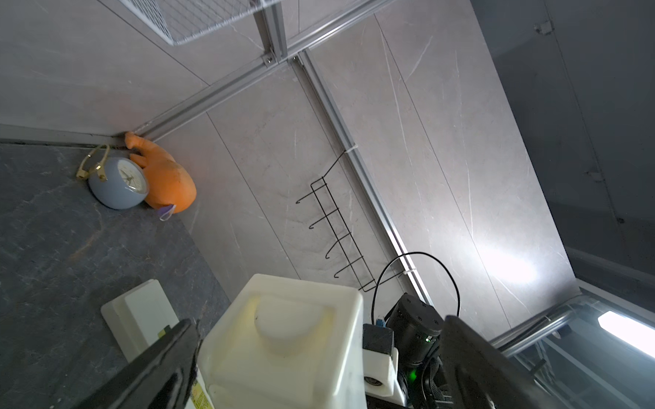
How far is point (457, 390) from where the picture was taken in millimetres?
84

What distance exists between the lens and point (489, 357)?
72 mm

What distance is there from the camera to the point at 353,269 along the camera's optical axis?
2.475 feet

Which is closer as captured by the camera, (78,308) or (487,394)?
(487,394)

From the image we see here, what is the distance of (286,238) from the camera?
72.5cm

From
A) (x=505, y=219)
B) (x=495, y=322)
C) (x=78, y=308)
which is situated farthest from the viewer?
(x=495, y=322)

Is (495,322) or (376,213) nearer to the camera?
(376,213)

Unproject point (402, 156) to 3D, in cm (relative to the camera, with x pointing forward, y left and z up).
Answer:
(70.4, -21.0, 12.9)

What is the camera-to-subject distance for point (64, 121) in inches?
16.06

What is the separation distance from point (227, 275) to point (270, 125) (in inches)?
16.71

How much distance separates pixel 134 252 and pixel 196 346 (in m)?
0.450

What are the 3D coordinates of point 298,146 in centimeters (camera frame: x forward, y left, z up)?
(68.0, 8.1, 15.4)

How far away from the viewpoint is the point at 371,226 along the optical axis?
73.3cm

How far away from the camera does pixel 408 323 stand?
0.993ft

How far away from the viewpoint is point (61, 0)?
236 mm

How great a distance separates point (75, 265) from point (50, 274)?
0.032m

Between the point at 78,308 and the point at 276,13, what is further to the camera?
the point at 276,13

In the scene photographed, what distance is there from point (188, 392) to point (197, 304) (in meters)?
0.512

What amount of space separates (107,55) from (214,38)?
172 mm

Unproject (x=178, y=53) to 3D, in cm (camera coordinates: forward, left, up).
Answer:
(42.0, 26.6, 25.1)

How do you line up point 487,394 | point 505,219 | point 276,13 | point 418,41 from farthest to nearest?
point 505,219 → point 418,41 → point 276,13 → point 487,394

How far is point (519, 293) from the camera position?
807 millimetres

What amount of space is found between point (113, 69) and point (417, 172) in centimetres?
69.5
